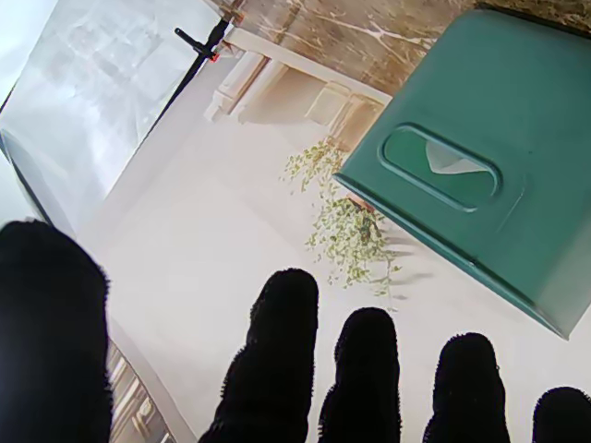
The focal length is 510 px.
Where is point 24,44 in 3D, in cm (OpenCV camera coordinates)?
(-128.9, -83.5, 254.9)

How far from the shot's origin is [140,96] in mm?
1934

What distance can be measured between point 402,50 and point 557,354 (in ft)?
1.251

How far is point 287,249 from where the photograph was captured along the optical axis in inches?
33.51

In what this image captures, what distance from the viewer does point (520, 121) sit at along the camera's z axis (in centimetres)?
28.0

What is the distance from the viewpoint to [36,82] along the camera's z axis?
7.964 ft

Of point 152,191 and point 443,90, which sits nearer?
point 443,90

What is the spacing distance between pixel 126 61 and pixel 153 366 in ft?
4.894

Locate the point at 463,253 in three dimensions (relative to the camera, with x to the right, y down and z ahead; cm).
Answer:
(9.1, 1.7, 26.8)

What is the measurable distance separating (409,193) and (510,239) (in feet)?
0.204

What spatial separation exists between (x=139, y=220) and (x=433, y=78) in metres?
0.938

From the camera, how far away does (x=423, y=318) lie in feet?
2.194

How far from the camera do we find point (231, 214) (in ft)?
3.170

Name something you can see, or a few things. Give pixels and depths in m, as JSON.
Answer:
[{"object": "container", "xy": [511, 163], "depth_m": 0.274}]

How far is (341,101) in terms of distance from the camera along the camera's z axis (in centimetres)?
88.4

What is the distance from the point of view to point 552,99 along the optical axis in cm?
27.7

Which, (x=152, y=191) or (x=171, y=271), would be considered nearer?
(x=171, y=271)

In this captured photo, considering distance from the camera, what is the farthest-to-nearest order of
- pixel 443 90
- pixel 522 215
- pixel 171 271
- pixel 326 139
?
1. pixel 171 271
2. pixel 326 139
3. pixel 443 90
4. pixel 522 215
